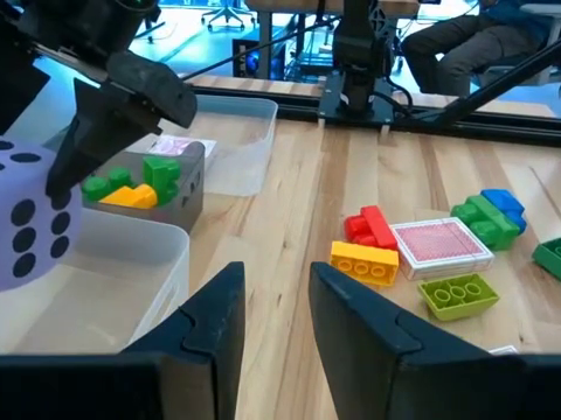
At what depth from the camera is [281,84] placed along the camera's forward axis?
82.6 centimetres

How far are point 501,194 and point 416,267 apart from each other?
168mm

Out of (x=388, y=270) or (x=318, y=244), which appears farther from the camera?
(x=318, y=244)

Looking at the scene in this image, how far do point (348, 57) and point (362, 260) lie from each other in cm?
36.5

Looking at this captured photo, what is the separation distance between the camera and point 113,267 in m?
0.38

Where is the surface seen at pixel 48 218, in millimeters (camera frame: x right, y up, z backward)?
(-150, -6, -232)

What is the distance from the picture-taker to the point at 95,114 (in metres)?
0.21

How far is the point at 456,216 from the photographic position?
45.6cm

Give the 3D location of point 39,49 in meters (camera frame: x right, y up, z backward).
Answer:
(-0.162, 0.108, -0.240)

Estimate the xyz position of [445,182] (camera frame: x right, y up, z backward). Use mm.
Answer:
(228, 38, -545)

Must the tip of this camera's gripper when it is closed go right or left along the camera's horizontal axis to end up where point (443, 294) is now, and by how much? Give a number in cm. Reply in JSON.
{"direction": "right", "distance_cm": 14.7}

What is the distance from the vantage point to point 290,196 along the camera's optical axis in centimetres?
50.3

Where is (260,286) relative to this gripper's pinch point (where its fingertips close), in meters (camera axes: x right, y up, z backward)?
(-0.022, -0.057, -0.271)

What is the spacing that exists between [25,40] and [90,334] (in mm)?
243

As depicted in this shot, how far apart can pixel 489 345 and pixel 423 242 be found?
115 millimetres

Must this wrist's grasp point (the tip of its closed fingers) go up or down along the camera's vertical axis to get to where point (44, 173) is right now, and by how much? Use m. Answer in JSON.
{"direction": "up", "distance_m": 0.043}

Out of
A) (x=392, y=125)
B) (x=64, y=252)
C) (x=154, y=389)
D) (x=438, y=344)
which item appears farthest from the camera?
(x=392, y=125)

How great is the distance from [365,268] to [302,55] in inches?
111.21

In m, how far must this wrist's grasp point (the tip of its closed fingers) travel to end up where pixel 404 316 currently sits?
0.04

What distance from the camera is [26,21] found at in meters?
0.23

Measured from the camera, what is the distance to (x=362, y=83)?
2.087 feet

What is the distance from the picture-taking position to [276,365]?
314 millimetres

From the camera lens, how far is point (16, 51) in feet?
0.81

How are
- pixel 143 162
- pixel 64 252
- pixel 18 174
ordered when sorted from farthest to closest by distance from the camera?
1. pixel 143 162
2. pixel 64 252
3. pixel 18 174

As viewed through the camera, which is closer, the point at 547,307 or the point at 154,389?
the point at 154,389

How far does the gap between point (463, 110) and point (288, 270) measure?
1.412 ft

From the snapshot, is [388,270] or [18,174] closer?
[18,174]
